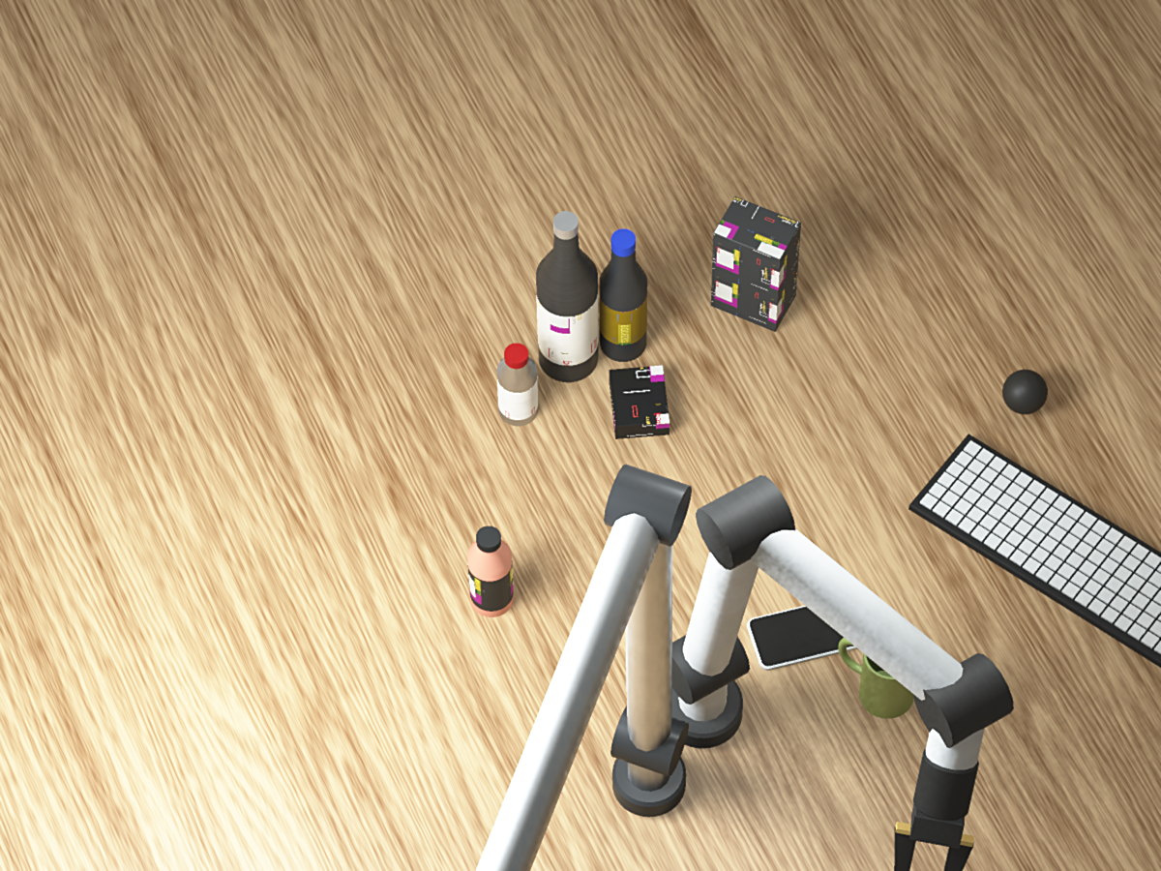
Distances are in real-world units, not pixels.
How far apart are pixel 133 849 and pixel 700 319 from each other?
1004mm

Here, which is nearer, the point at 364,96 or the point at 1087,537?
the point at 1087,537

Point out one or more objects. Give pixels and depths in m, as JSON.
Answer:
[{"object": "bottle", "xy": [567, 306], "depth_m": 4.745}]

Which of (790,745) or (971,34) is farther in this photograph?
(971,34)

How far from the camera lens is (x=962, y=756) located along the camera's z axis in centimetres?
417.5

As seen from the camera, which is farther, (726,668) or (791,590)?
(726,668)

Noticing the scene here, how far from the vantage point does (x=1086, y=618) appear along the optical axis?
4.699 m

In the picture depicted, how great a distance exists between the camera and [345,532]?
15.682ft

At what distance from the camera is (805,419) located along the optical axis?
486.1 centimetres

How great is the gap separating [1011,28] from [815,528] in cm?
82.4

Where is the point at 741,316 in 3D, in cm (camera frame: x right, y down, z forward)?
(20.5, -15.1, 493.8)

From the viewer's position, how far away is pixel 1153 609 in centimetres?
469.5

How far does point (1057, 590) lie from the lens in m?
4.713

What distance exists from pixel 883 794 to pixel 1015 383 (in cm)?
57.3

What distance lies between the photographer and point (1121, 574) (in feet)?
15.488

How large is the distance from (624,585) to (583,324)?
2.890ft

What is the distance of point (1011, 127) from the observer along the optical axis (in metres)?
5.096

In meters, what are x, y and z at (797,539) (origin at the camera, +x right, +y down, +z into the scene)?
(0.232, 0.111, 4.134)
